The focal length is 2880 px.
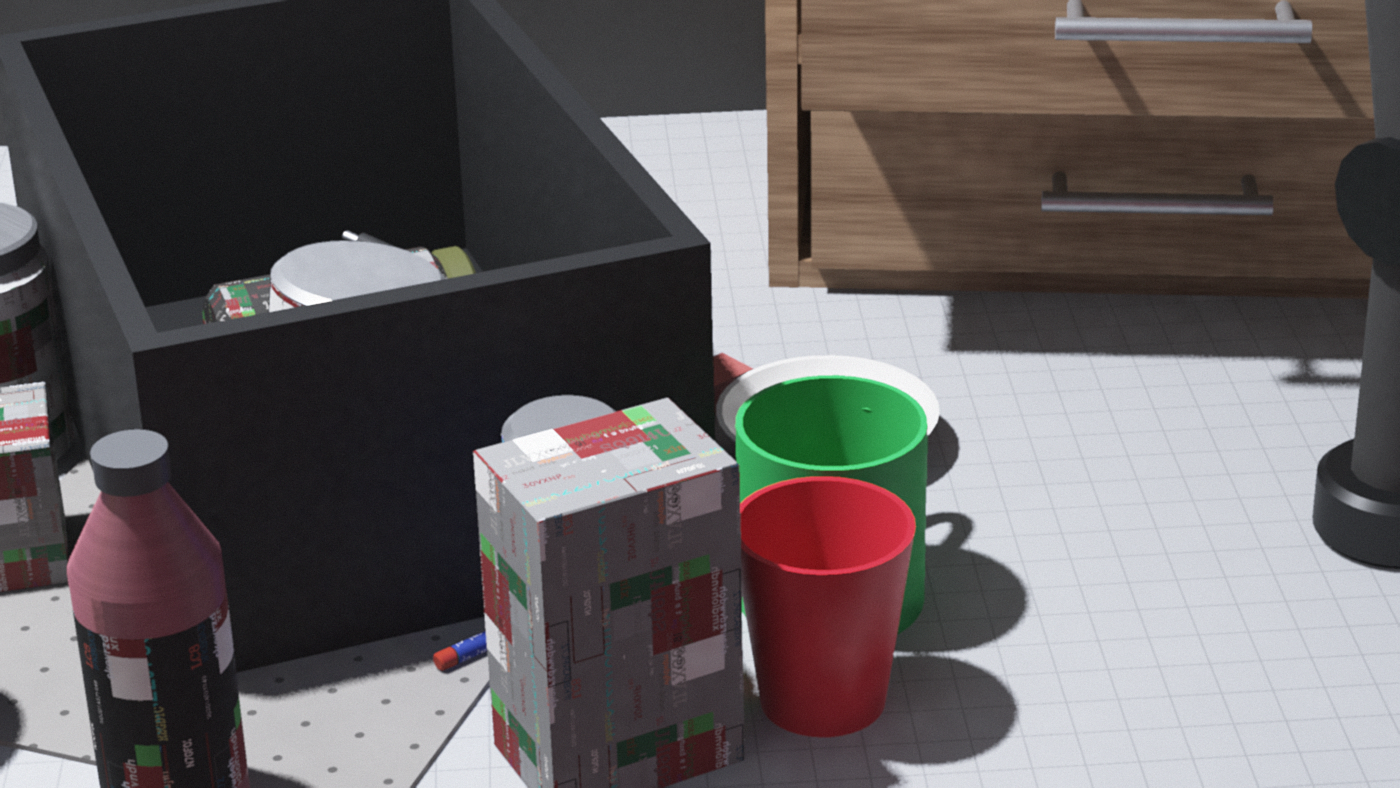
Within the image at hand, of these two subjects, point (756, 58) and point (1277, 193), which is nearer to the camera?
point (1277, 193)

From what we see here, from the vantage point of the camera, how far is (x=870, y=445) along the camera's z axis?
134.5 centimetres

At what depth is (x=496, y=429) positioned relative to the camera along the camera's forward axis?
1.287 meters

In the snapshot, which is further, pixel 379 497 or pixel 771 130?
pixel 771 130

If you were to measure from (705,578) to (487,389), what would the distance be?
0.157m

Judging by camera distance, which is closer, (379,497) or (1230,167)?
(379,497)

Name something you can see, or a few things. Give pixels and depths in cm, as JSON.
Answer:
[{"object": "bottle", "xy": [154, 629], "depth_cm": 113.6}, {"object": "box", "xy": [613, 601], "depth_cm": 116.1}]

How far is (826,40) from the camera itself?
1436 mm

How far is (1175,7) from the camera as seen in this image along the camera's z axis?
1411 millimetres

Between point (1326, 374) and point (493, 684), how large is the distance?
52.9 cm

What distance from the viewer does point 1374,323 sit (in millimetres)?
1320

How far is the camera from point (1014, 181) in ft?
5.135

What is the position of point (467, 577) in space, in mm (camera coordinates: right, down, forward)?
(-107, 84, 1317)

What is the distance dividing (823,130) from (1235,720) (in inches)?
17.75

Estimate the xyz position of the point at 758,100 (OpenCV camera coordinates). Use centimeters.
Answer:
(3.7, -18.7, 183.5)

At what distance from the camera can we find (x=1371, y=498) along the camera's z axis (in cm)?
134.4

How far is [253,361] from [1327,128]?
2.041 feet

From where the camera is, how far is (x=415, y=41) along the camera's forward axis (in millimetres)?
1590
